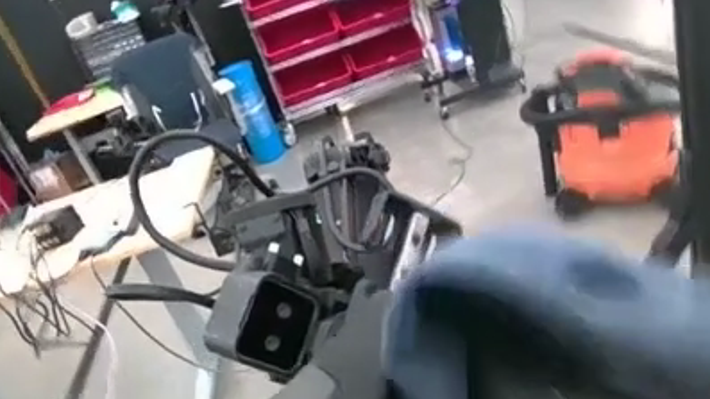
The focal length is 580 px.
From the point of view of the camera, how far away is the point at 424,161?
3.562 metres

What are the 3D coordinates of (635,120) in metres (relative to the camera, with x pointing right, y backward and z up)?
(1.100, -2.242, 0.308)

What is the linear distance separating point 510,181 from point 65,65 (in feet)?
11.766

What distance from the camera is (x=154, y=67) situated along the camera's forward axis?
141.13 inches

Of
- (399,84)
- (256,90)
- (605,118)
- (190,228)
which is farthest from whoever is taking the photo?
(399,84)

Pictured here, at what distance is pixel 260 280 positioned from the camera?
30.4cm

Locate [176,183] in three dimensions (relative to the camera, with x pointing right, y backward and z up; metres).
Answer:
(-0.663, -2.171, 0.058)

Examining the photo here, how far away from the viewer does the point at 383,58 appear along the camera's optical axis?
14.781ft

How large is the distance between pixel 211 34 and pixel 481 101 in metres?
2.200

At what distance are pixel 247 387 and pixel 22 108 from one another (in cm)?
348.9

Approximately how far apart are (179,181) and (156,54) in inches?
67.58

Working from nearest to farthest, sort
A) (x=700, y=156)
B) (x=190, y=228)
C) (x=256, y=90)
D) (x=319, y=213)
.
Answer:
(x=319, y=213), (x=700, y=156), (x=190, y=228), (x=256, y=90)

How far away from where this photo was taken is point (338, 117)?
4581 millimetres

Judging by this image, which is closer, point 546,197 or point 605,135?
point 605,135

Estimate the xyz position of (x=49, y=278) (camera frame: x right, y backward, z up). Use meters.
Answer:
(-0.921, -1.751, -0.238)

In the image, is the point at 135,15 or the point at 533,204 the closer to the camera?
the point at 533,204

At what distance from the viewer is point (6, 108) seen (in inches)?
178.14

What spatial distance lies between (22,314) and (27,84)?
11.084 feet

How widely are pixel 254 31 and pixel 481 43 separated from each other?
167.0 centimetres

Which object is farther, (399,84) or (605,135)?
(399,84)

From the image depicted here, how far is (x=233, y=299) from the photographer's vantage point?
1.014 feet

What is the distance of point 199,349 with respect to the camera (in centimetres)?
243.6

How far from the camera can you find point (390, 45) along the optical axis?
14.651ft
